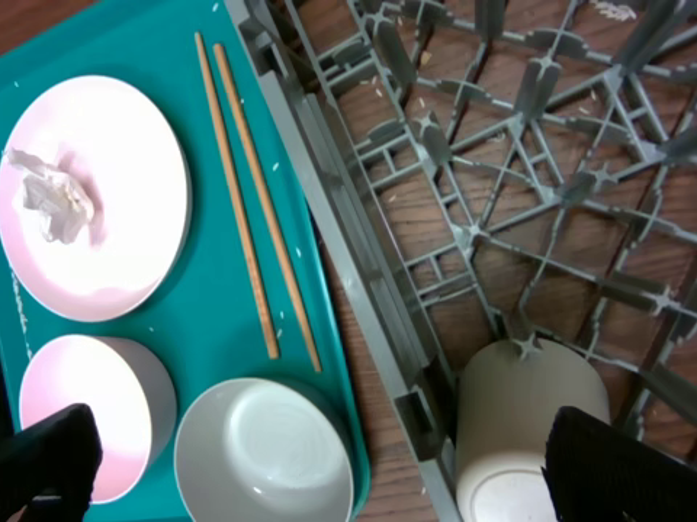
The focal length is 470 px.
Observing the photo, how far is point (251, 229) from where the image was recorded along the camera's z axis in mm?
330

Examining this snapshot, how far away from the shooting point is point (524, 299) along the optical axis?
27.8cm

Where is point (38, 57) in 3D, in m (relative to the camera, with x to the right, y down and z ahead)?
(-0.258, -0.170, 0.373)

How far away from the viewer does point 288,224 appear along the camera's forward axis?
12.67 inches

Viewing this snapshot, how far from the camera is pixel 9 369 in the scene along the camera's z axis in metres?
0.386

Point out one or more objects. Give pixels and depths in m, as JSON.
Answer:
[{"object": "white paper wad", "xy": [50, 196], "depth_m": 0.369}]

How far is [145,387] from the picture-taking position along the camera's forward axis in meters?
0.318

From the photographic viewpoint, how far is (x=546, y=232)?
276mm

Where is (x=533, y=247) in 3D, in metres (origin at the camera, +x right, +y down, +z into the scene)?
(0.107, -0.008, 0.279)

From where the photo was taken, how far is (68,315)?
364mm

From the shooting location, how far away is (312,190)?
0.698 ft

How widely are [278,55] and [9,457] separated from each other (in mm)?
213

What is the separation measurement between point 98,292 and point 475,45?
1.068ft

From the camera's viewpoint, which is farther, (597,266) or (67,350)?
(67,350)

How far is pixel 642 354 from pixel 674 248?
0.060 m

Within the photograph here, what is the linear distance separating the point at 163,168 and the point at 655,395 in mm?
333

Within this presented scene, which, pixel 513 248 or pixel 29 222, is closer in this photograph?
pixel 513 248

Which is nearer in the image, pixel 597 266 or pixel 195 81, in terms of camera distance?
pixel 597 266
